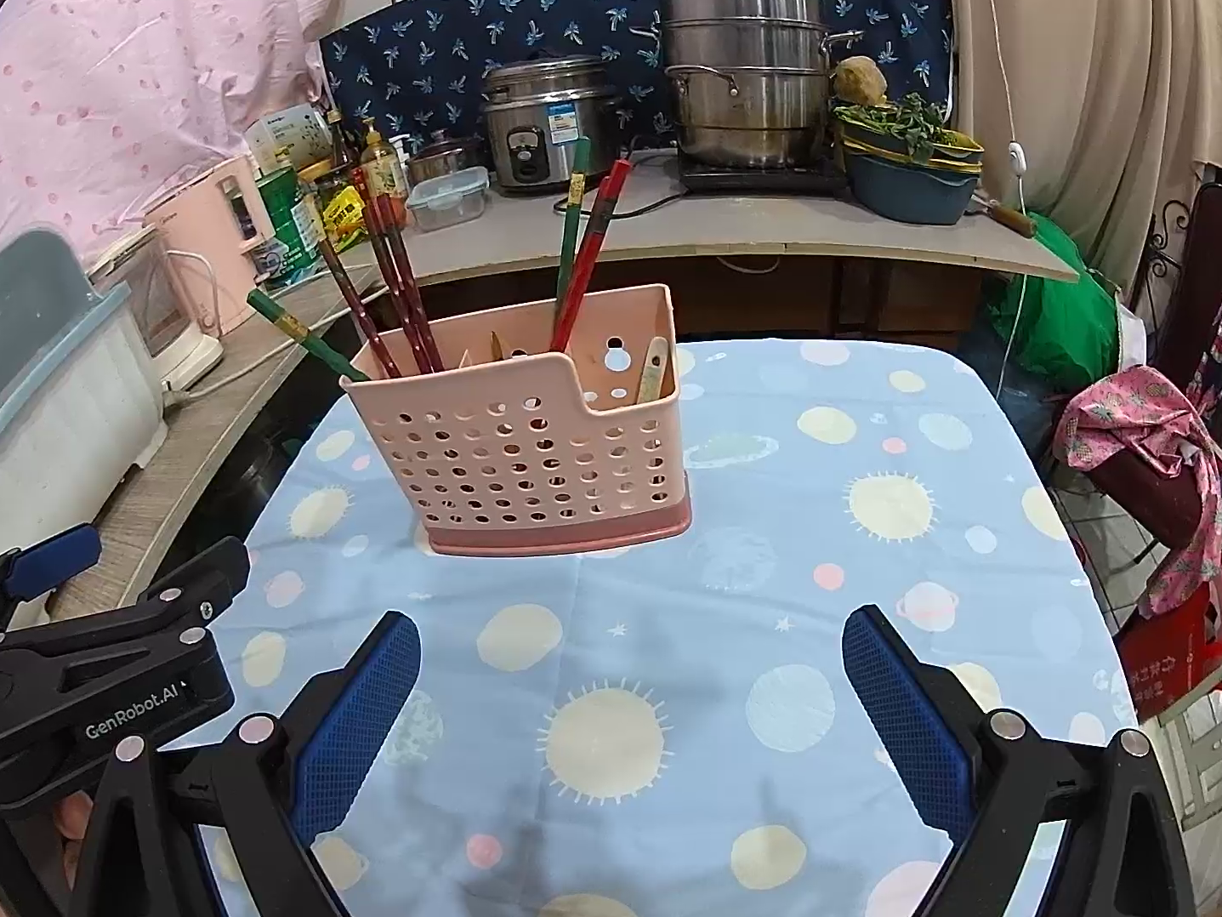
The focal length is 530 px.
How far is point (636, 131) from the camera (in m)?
1.032
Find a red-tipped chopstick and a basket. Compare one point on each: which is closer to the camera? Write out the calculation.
Red-tipped chopstick: at (612, 185), depth ≈ 22.8 cm
Basket: at (513, 457), depth ≈ 28.8 cm
Comparison: 22.8 < 28.8
Answer: red-tipped chopstick
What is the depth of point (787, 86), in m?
0.622
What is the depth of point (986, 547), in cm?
29.3
